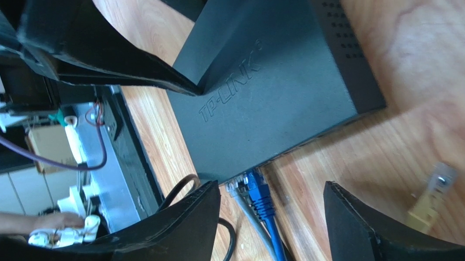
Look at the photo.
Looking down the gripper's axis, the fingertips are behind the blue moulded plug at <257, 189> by 0.019 m.
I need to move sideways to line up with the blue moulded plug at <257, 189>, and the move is 0.009 m to the left.
